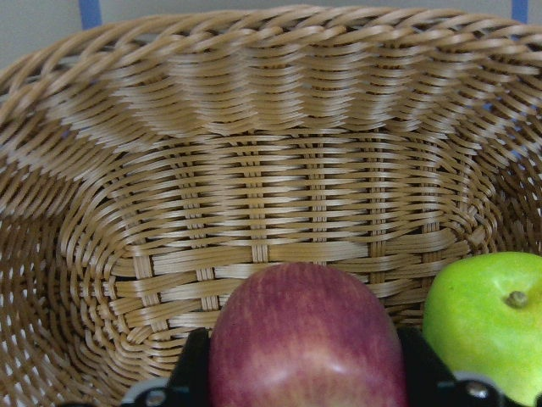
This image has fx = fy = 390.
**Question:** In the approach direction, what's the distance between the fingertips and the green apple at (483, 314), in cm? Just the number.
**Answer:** 2

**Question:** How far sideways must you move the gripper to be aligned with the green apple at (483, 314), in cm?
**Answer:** right: 8

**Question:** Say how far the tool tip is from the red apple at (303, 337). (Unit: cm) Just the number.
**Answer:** 4

